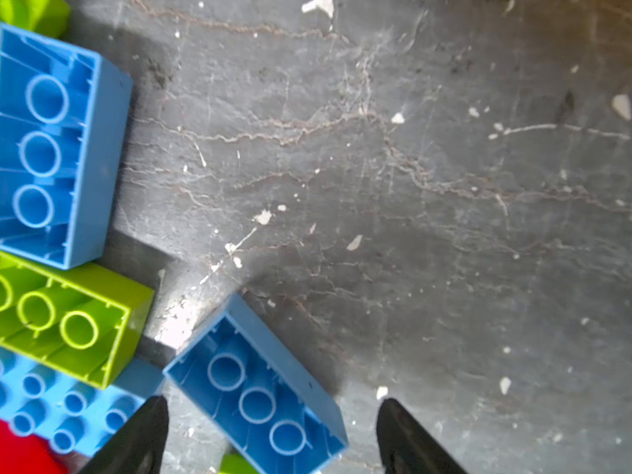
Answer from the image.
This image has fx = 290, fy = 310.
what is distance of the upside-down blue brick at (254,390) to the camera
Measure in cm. 10.4 cm.
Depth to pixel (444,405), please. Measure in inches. 5.2 in.
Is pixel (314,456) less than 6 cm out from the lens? No.
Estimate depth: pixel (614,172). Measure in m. 0.124 m.
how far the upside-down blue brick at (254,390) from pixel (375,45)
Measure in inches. 4.9 in.
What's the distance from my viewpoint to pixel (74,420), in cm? 9.7 cm.
